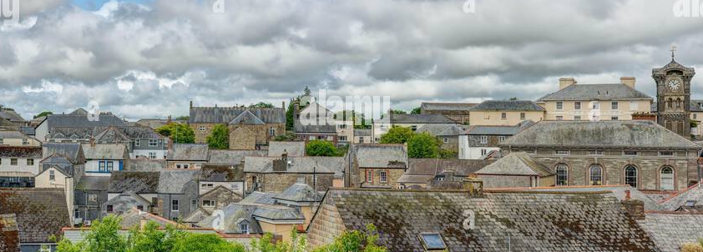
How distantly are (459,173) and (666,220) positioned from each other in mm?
45686

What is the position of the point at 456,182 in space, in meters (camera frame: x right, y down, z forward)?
(9.05, 4.87, 70.83)

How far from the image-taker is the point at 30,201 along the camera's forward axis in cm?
4056

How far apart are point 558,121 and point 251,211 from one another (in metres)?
32.0

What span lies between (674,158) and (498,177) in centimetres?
1454

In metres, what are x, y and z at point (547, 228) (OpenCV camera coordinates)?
(6.49, 3.39, 27.15)

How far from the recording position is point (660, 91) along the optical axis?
73104 mm

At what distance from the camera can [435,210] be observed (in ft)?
88.2

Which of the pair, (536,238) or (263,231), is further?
(263,231)

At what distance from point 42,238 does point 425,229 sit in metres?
20.4

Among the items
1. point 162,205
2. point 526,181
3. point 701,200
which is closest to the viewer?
point 701,200

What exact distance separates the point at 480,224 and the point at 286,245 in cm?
728

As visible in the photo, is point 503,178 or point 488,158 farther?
point 488,158

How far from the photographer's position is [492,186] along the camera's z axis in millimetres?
60320

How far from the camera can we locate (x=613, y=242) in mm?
27277

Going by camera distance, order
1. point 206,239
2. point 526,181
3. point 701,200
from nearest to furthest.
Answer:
point 206,239 → point 701,200 → point 526,181

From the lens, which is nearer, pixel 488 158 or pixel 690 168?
pixel 690 168

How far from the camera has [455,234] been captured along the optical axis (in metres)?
26.1

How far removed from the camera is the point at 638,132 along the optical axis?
6476 centimetres

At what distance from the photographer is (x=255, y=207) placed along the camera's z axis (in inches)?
1860

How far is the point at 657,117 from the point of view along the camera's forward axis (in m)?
73.2

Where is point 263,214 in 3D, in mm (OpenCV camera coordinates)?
(-4534, 4580, 42124)

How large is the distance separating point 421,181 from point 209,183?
19.9 m
